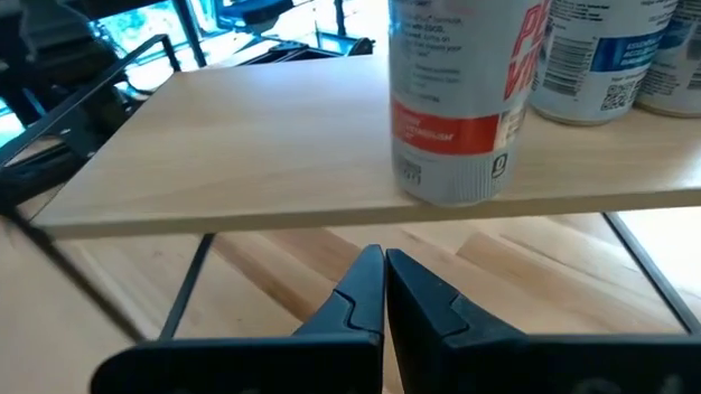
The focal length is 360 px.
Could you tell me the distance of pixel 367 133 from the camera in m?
0.23

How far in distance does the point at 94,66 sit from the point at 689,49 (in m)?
0.57

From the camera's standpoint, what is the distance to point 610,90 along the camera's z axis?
7.28 inches

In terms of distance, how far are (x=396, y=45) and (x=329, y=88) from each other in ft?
0.49

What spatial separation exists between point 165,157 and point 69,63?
33.0 centimetres

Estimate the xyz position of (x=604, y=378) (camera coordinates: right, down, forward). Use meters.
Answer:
(0.025, 0.018, 0.035)

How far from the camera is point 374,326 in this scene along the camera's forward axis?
0.202ft

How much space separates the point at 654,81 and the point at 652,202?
8.1cm

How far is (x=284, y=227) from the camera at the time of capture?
0.596 ft

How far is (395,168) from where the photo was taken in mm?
174

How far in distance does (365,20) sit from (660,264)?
3631 mm

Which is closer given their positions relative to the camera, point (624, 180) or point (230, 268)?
point (624, 180)

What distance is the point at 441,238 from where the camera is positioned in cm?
34.4

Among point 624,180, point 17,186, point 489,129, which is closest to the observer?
point 489,129

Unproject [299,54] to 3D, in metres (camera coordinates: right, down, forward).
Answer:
(-0.099, -0.279, 0.711)

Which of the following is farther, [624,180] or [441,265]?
[441,265]

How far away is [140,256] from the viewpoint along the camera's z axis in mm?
369

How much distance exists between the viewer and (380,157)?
0.677ft

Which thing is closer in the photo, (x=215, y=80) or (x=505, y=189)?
(x=505, y=189)

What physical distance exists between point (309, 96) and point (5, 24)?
0.77 meters

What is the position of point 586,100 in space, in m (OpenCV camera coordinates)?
(0.126, -0.052, 0.191)

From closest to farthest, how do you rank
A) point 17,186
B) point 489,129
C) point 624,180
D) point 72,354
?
1. point 489,129
2. point 624,180
3. point 72,354
4. point 17,186

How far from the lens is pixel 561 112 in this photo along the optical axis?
202 millimetres
